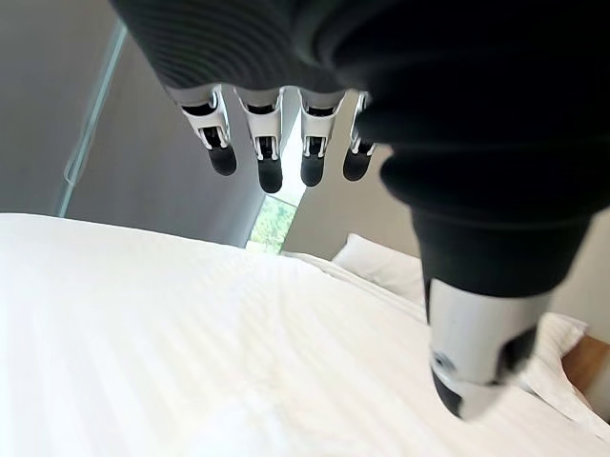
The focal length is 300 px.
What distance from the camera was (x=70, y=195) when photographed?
37.04 inches

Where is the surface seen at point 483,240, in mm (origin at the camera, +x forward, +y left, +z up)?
(61, -35, 1)

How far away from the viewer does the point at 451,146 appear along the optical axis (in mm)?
53

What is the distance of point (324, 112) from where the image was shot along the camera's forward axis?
0.145m

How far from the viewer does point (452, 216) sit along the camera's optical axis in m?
0.060

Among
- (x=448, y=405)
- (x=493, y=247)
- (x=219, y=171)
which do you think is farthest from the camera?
(x=219, y=171)

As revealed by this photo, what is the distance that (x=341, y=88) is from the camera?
0.077 metres

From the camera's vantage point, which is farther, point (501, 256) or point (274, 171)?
point (274, 171)

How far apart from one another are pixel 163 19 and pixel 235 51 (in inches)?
0.60

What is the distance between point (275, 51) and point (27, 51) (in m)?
1.091

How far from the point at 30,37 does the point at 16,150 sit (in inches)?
11.65

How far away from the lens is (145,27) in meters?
0.065

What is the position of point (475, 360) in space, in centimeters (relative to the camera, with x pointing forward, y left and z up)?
(7.7, -4.2, -3.0)

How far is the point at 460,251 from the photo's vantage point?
6.4 centimetres

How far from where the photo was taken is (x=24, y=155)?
2.718 feet

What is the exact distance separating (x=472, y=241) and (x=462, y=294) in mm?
15

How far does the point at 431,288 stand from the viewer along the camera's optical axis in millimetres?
78

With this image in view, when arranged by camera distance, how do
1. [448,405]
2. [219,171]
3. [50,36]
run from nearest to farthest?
[448,405] → [219,171] → [50,36]

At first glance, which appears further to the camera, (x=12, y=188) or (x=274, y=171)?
(x=12, y=188)

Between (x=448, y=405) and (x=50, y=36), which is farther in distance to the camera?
(x=50, y=36)

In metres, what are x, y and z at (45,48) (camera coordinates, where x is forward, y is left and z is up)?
(0.767, 0.695, 0.518)

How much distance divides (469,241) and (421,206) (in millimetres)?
12
